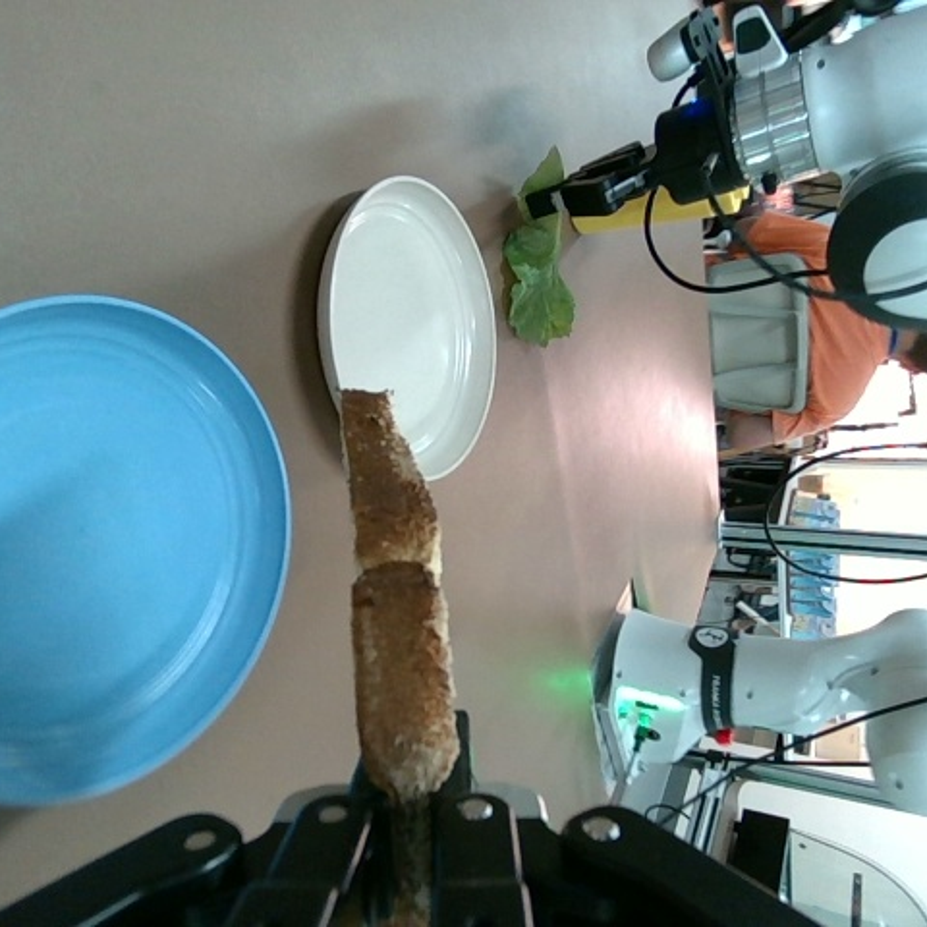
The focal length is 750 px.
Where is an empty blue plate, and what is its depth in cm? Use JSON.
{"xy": [39, 539], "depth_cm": 29.5}
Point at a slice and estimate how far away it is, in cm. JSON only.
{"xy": [398, 636], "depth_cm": 12.3}
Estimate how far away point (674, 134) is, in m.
0.57
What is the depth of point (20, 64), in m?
0.29
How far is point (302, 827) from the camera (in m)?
0.11
